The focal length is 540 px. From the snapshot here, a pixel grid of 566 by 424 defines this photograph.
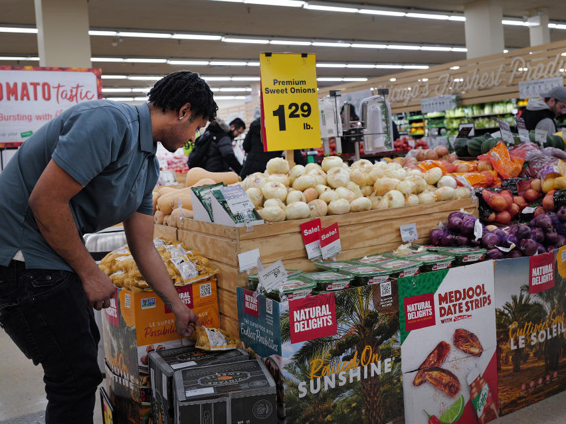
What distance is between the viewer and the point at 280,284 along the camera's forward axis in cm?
194

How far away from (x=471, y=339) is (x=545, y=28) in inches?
530

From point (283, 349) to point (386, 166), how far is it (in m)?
1.37

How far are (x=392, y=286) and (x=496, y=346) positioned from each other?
653mm

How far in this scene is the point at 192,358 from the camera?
2.00 meters

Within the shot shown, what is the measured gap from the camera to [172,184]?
6.45 metres

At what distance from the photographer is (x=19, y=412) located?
9.06 feet

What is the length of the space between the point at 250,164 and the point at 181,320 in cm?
366

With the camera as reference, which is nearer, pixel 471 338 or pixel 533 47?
pixel 471 338

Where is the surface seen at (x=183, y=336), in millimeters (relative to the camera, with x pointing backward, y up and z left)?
(-2169, -502, 404)

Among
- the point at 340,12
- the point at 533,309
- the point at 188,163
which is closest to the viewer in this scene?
the point at 533,309

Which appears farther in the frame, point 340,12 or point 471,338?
point 340,12

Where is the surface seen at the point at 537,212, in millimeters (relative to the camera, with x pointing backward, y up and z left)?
(-2934, 0, -1390)

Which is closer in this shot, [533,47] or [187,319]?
[187,319]

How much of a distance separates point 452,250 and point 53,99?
14.6 feet

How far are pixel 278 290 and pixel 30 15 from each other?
35.4 ft

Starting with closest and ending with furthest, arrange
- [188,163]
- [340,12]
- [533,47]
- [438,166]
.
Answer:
[438,166] → [188,163] → [533,47] → [340,12]

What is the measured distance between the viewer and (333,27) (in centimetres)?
1332

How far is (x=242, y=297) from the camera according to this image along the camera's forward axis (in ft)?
6.89

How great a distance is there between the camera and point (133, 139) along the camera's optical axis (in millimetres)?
1617

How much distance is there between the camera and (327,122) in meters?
3.56

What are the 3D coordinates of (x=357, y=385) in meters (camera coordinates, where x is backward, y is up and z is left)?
(-2.02, -0.65, -0.28)

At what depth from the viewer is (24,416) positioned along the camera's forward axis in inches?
107
